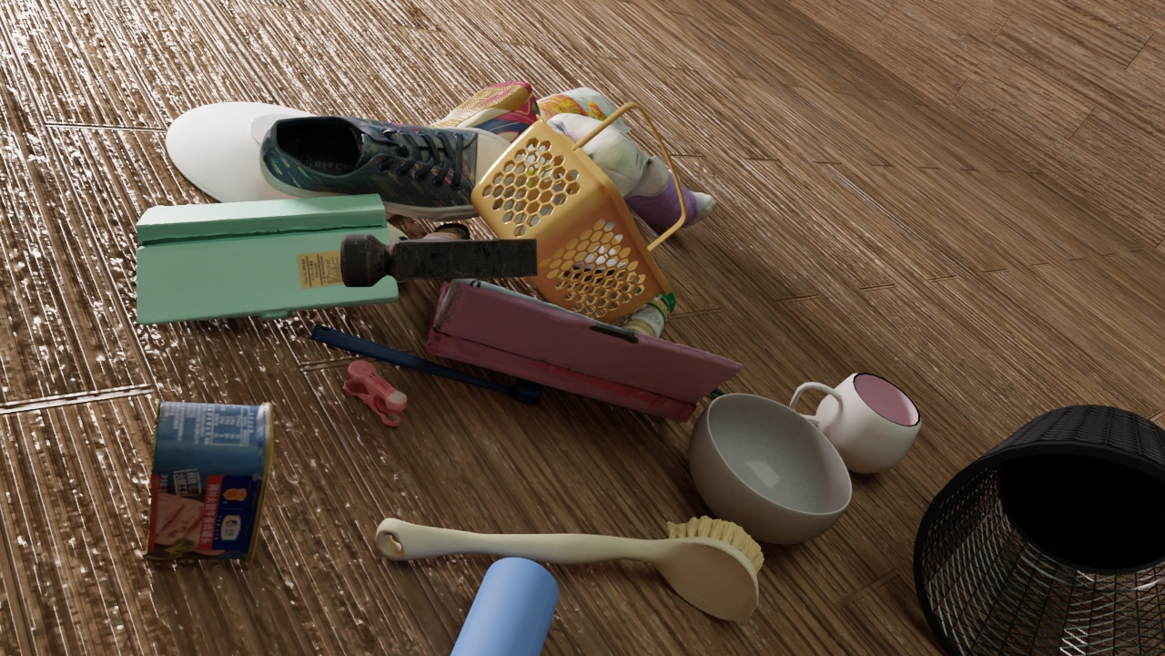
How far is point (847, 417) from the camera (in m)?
0.76
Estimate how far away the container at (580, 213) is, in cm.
75.8
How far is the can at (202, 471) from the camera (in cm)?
45.9
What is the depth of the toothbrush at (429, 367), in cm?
67.2
